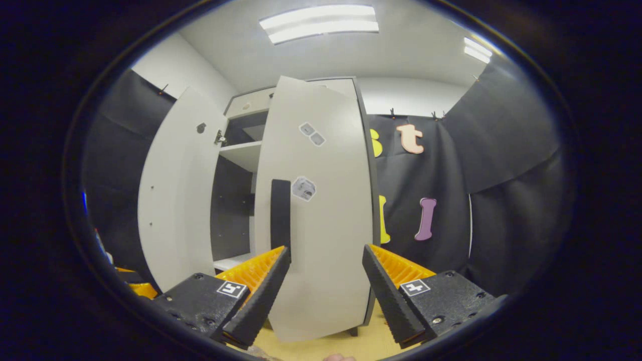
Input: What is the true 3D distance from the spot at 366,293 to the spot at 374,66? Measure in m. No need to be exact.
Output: 2.00 m.
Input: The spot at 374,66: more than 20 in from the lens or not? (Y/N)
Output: Y.
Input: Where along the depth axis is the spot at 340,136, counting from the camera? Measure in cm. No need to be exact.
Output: 38 cm.
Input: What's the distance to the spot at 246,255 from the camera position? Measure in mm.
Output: 587 mm.
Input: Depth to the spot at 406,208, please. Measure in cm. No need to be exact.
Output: 81 cm.
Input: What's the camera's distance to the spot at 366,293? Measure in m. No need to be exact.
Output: 0.29 m.
